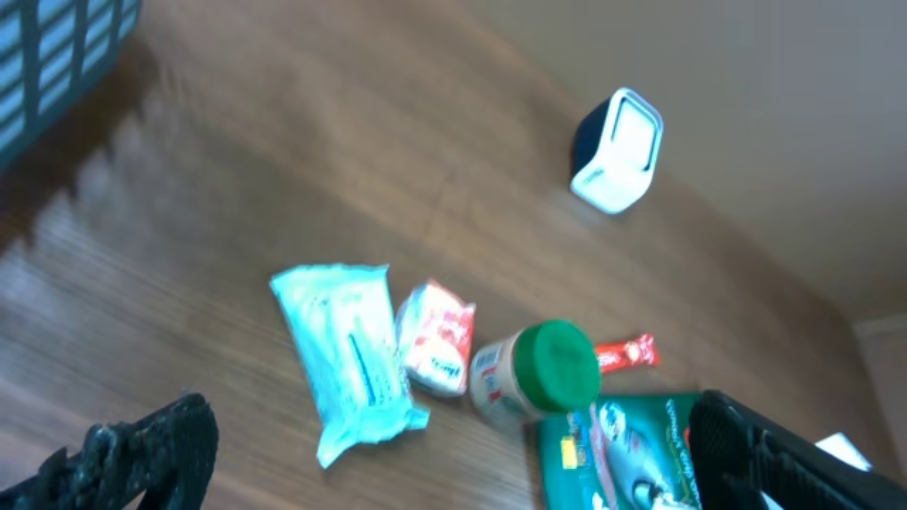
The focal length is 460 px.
Determine the left-right offset of the pale green wipes pack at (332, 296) from the fingertips. Use cm. Reply in plain English.
Looks like 8.2 cm to the left.
In the approach direction, what's the distance between the fingertips and the pale green wipes pack? Use cm. Reply in plain English.
About 19.5 cm along the axis.
